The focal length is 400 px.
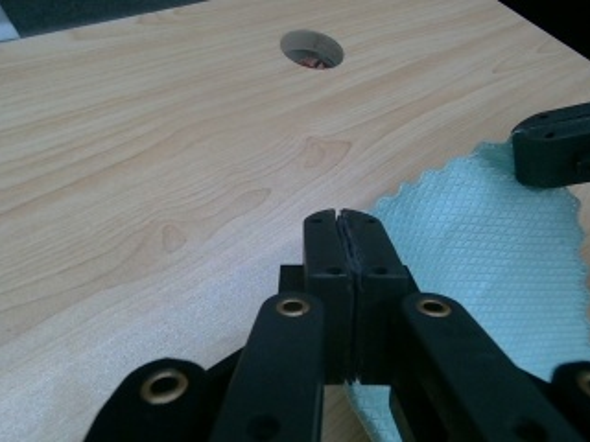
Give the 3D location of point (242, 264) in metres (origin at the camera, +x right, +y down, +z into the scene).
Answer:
(-0.025, 0.021, 0.194)

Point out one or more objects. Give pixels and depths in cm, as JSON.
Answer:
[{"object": "cloth", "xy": [478, 240], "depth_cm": 15.3}]

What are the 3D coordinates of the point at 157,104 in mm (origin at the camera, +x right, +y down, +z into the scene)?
(-84, -71, 244)

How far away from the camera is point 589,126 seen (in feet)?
0.436

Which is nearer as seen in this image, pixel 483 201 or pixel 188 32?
pixel 483 201

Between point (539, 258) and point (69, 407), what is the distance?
0.616ft

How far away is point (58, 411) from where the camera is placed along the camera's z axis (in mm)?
147

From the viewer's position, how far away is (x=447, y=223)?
154 mm

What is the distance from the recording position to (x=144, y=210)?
201mm

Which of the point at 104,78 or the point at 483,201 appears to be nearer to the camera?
the point at 483,201

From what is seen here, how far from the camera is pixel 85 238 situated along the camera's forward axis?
0.613 ft

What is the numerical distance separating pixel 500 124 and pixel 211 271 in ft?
0.787

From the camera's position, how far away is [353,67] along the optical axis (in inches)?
11.92

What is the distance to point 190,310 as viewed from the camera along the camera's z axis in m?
0.177

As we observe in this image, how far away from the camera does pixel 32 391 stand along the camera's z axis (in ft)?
0.489

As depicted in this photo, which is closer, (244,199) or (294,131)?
(244,199)

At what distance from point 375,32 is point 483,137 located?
13.2 cm

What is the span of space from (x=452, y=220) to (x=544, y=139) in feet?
0.136
